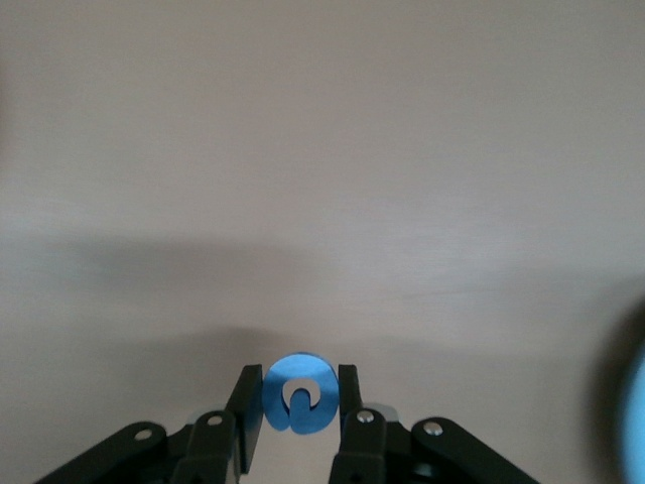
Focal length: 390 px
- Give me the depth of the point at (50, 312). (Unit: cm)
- 22.2 cm
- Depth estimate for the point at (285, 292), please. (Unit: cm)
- 23.3 cm
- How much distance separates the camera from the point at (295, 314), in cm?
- 23.3 cm
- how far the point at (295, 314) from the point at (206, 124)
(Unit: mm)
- 126 mm
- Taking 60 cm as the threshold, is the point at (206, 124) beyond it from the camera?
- no
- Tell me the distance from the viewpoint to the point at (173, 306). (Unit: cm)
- 22.7 cm
